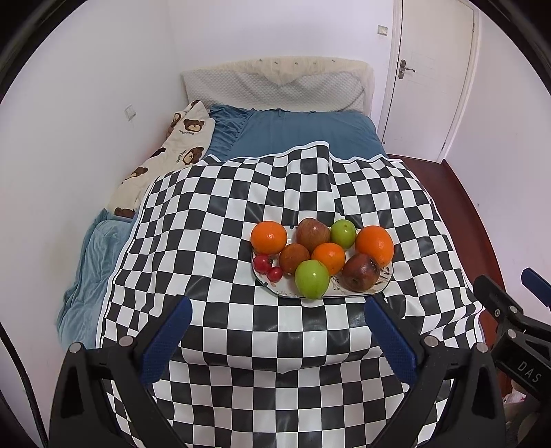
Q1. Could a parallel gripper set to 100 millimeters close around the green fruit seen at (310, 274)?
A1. Yes.

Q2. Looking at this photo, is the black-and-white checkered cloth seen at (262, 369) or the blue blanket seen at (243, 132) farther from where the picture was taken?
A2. The blue blanket.

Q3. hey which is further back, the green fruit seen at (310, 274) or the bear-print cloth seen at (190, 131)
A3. The bear-print cloth.

